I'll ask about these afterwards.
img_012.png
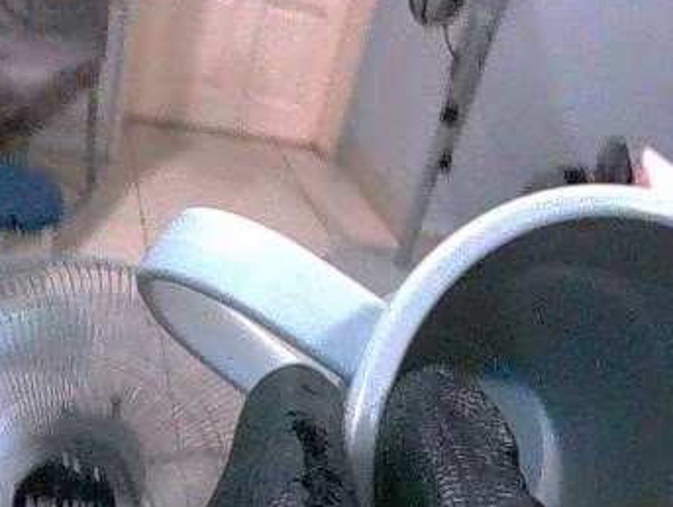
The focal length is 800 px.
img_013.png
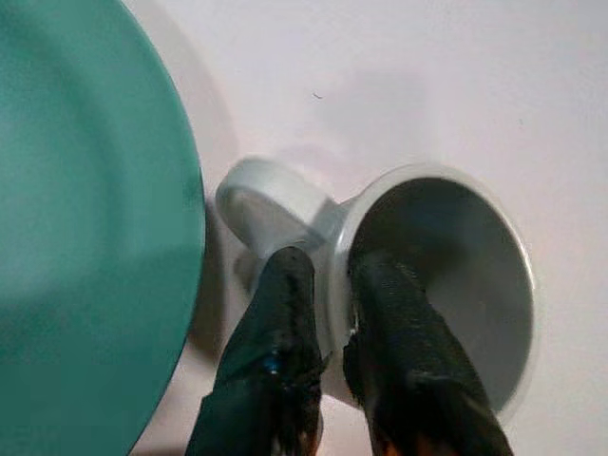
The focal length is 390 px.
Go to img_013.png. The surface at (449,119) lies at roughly 23.1 cm from the camera.
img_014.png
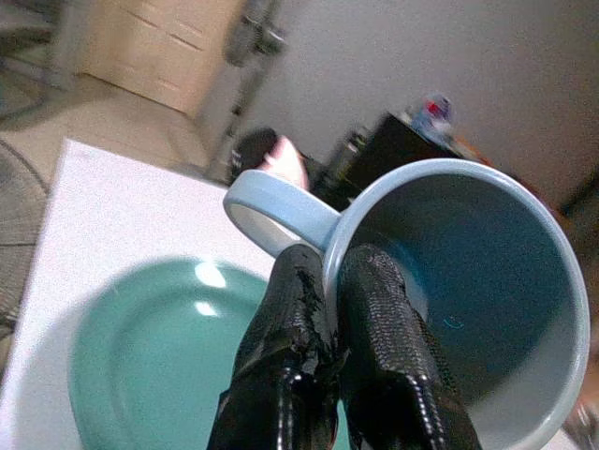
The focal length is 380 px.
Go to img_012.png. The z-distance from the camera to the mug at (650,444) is 12.5 cm.
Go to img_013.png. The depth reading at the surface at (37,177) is 13.0 cm.
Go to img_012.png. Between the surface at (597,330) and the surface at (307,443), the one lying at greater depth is the surface at (597,330).
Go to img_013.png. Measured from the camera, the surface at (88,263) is 12.9 cm away.
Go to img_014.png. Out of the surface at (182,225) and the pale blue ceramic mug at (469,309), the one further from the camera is the surface at (182,225).
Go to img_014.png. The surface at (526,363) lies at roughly 11.2 cm from the camera.
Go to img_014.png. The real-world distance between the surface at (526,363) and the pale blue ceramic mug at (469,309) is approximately 2.8 cm.
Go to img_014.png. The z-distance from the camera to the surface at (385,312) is 6.7 cm.
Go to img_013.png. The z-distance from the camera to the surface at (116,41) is 12.9 cm.
